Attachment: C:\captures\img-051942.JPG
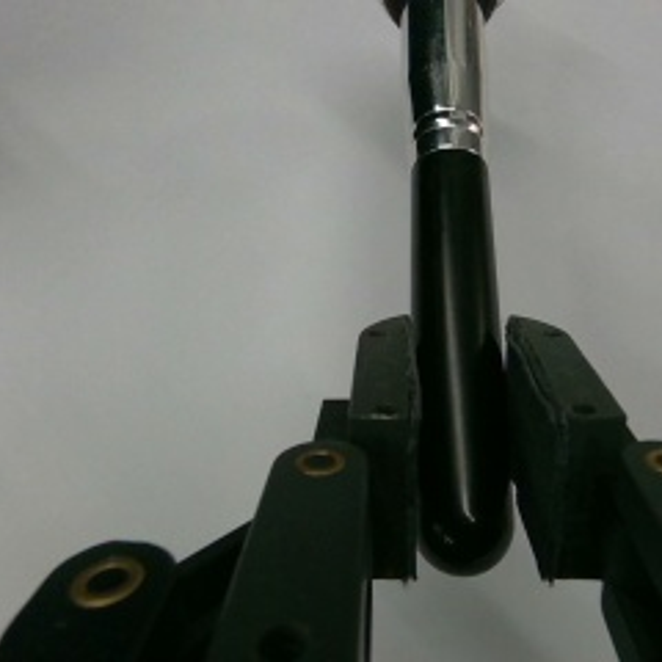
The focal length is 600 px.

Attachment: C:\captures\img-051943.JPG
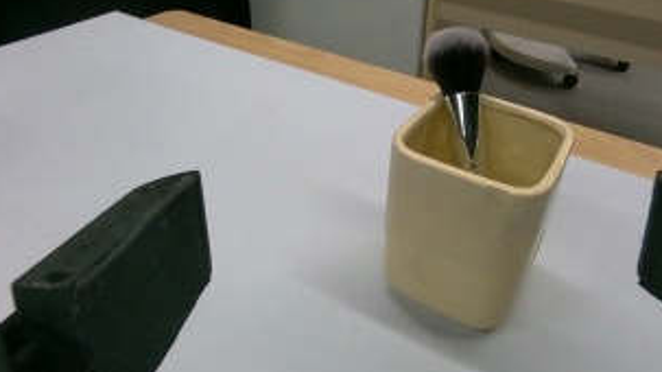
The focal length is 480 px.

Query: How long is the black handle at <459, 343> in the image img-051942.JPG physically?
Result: ~0.069 meters.
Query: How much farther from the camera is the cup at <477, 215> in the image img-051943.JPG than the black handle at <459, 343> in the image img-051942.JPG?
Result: 0.129 meters.
